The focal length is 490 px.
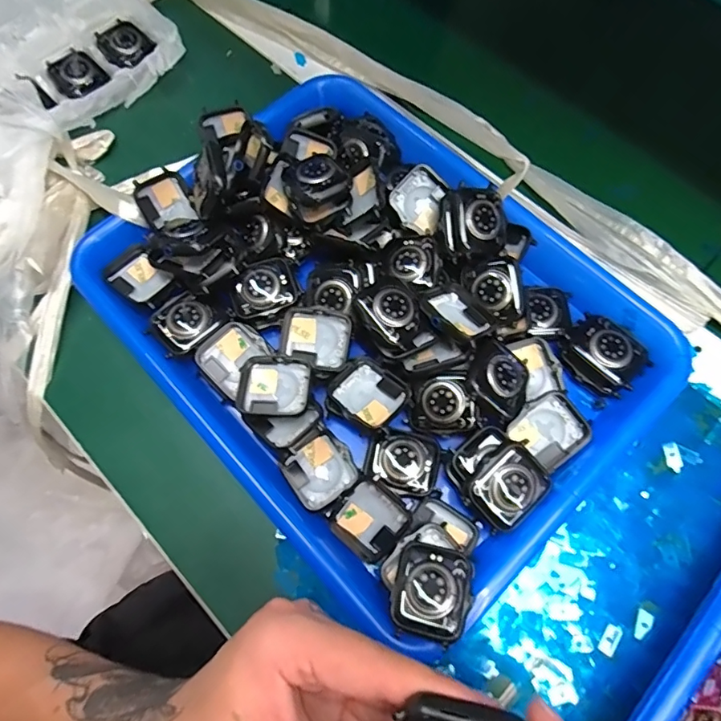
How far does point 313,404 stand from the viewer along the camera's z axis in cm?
28.2

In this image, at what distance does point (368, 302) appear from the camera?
293 mm

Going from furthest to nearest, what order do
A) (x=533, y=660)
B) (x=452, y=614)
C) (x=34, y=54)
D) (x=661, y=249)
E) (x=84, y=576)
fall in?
1. (x=84, y=576)
2. (x=34, y=54)
3. (x=661, y=249)
4. (x=533, y=660)
5. (x=452, y=614)

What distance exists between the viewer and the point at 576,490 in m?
0.267

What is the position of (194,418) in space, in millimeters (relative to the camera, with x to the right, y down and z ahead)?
(-103, 36, 306)

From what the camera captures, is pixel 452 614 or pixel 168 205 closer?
pixel 452 614

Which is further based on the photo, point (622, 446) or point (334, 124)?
point (334, 124)

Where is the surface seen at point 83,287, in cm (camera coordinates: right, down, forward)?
(-18.2, -4.8, 32.3)

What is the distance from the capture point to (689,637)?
0.241m

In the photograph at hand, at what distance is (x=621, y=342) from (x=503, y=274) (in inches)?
3.23

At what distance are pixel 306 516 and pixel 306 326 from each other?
11.5 centimetres

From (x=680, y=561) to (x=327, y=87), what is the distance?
386 mm

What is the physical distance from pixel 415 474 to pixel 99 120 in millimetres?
372

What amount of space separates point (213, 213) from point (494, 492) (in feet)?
0.803

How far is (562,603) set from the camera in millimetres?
273

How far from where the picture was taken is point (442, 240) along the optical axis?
31.5cm

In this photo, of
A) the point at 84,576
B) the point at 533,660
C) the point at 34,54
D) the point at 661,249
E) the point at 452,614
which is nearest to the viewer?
the point at 452,614

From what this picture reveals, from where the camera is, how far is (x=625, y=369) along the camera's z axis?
0.970ft

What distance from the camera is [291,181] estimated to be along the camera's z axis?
31.7cm

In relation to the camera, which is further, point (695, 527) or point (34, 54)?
point (34, 54)

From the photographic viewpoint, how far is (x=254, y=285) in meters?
0.313

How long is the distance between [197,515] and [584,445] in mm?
231

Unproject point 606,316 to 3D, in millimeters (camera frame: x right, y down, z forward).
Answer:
(155, -28, 310)
